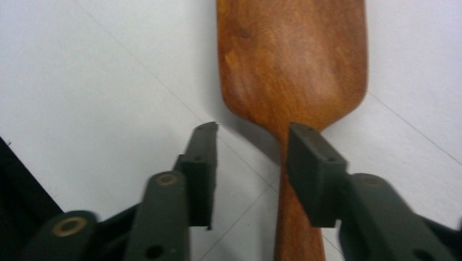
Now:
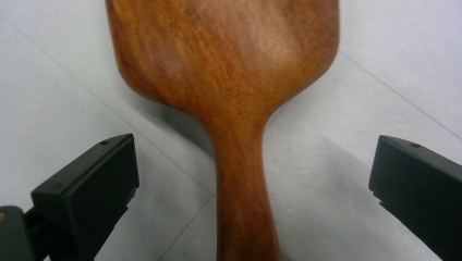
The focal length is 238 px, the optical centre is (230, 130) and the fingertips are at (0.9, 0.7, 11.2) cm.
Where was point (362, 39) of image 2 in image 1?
[382, 82]
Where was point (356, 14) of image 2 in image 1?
[380, 64]
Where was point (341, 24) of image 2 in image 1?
[369, 75]
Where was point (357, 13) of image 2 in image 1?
[380, 63]
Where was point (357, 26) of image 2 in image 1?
[380, 72]
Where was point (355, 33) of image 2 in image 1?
[378, 77]
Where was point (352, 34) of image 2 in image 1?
[376, 78]
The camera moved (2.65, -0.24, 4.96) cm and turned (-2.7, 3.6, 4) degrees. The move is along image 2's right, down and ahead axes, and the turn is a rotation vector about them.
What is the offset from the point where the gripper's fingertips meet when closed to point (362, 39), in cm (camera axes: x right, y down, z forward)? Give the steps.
In image 1: (382, 82)
Lens distortion: small
Corrected for the turn = (382, 82) rotated by (2.7, -3.6, -4) degrees = (359, 62)
Parallax in y = 62 - 39 = 23 px
Pixels from centre = 62 - 130 = -68 px
Depth = (focal length * move down - pixels from centre * move ahead) / parallax = (238 * (-0.24) - (-68) * 4.96) / 23 = (-57.12 - (-337.28)) / 23 = 280.16 / 23 = 12.2 cm
Right of the camera = (x - centre x) * depth / focal length = (362 - 230) * 12.2 / 238 = 6.8 cm
Down from the camera = (y - centre y) * depth / focal length = (39 - 130) * 12.2 / 238 = -4.7 cm
Offset = (right, down, depth) - fingertips = (6.8, -4.7, 12.2) - (0.9, 0.7, 11.2) = (5.9, -5.4, 1.0) cm
Would the fingertips close on that exact spot? no
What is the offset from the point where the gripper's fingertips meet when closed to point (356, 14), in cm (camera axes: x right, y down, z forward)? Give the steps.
In image 1: (380, 64)
Lens distortion: small
Corrected for the turn = (380, 64) rotated by (2.7, -3.6, -4) degrees = (357, 45)
Parallax in y = 45 - 14 = 31 px
Pixels from centre = 45 - 130 = -85 px
Depth = (focal length * move down - pixels from centre * move ahead) / parallax = (238 * (-0.24) - (-85) * 4.96) / 31 = (-57.12 - (-421.6)) / 31 = 364.48 / 31 = 11.8 cm
Right of the camera = (x - centre x) * depth / focal length = (356 - 230) * 11.8 / 238 = 6.2 cm
Down from the camera = (y - centre y) * depth / focal length = (14 - 130) * 11.8 / 238 = -5.8 cm
Offset = (right, down, depth) - fingertips = (6.2, -5.8, 11.8) - (0.9, 0.7, 11.2) = (5.3, -6.5, 0.6) cm
Would the fingertips close on that exact spot? no
